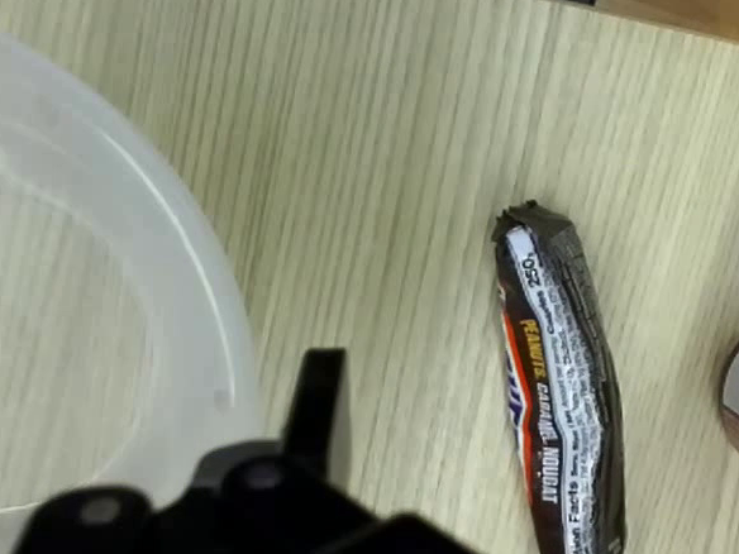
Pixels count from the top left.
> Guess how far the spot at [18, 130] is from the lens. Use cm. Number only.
28.6
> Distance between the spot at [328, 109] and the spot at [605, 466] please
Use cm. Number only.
14.0
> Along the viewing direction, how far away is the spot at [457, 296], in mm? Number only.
300
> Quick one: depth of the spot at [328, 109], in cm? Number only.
29.4
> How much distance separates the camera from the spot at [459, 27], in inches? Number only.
11.4
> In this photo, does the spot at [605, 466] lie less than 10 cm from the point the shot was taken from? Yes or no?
no
